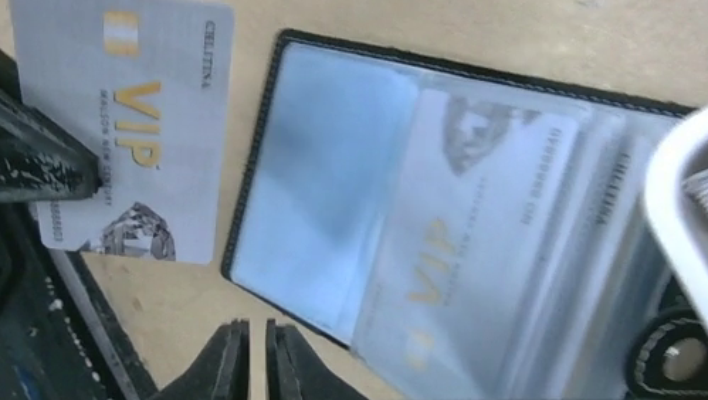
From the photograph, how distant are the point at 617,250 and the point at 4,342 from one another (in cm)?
36.4

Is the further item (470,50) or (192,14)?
(470,50)

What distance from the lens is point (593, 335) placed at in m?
0.159

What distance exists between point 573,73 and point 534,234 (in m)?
0.052

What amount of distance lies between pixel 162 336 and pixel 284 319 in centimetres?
8.3

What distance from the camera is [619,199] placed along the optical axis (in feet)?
0.520

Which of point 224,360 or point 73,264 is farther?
point 73,264

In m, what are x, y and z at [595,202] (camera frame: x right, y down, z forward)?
(0.058, 0.001, 0.160)

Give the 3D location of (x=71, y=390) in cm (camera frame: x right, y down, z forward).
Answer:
(-15.7, 10.7, 32.3)

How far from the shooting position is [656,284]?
162mm

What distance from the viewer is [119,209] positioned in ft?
0.583

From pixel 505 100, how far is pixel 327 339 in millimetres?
105

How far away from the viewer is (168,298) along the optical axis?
285mm

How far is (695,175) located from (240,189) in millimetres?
171

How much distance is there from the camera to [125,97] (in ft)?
0.511

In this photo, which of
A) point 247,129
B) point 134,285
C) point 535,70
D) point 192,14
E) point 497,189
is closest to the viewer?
point 192,14

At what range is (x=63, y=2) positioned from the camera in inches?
5.58

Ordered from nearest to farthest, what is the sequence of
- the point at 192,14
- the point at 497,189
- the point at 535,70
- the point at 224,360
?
1. the point at 224,360
2. the point at 192,14
3. the point at 497,189
4. the point at 535,70

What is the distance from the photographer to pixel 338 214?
21.4cm

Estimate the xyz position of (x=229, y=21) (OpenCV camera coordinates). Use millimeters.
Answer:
(-30, -43, 146)

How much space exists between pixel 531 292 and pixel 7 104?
14.3 cm

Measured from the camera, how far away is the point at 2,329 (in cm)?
36.8
